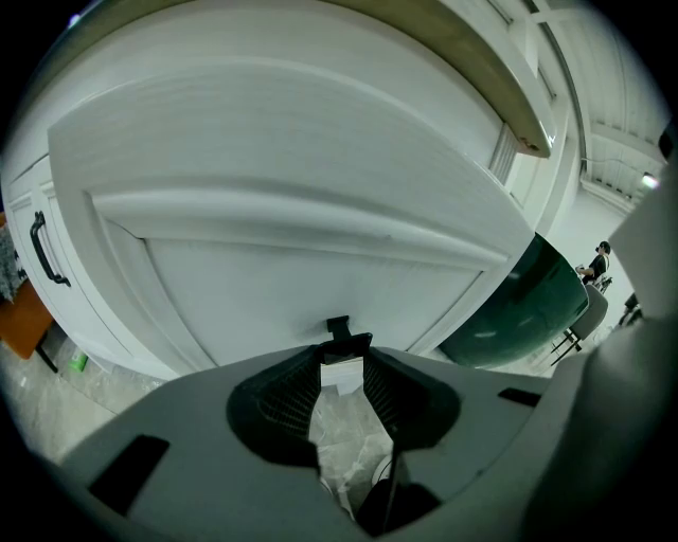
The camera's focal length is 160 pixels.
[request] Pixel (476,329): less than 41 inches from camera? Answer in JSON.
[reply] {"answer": true}
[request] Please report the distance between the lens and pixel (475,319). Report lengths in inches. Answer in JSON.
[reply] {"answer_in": 21.0}
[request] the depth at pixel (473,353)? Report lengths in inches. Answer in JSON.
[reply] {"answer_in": 22.2}
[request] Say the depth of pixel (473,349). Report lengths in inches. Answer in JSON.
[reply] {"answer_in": 22.1}
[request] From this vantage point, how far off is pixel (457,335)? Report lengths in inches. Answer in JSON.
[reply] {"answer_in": 24.1}
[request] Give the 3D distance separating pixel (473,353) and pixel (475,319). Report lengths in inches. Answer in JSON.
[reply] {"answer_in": 7.6}
